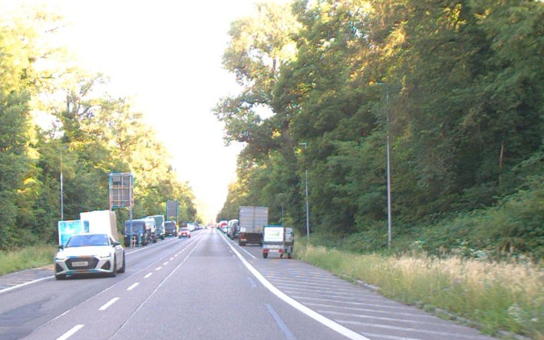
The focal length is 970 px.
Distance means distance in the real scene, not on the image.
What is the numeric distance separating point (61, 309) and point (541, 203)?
15435 mm

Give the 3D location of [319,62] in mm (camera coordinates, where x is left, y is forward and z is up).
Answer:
(-3258, 67545, 7049)

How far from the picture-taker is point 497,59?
40.5m

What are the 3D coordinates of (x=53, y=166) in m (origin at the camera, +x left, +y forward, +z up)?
(16.76, 73.98, 0.27)

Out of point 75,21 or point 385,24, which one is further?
point 75,21

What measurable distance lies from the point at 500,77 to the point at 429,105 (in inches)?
146

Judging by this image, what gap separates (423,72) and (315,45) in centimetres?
2622

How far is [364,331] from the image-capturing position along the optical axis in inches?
573

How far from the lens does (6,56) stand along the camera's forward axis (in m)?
64.6

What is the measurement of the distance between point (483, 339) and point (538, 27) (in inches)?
1033

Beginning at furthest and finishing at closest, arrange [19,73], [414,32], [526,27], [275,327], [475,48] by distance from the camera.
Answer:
[19,73]
[414,32]
[475,48]
[526,27]
[275,327]

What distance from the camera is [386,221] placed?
56.0 m

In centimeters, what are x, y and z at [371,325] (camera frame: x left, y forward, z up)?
(-161, 1558, -238)

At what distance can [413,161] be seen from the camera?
4464cm

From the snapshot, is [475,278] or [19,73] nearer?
[475,278]

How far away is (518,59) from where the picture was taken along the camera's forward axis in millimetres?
40527

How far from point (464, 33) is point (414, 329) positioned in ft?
107

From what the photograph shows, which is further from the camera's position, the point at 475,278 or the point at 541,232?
the point at 541,232

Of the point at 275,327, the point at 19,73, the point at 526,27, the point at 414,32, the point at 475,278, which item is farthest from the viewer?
the point at 19,73

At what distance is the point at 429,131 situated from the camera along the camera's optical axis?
4379 centimetres

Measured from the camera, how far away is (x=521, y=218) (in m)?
28.8

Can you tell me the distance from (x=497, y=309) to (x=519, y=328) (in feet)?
4.33

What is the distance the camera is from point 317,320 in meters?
16.3
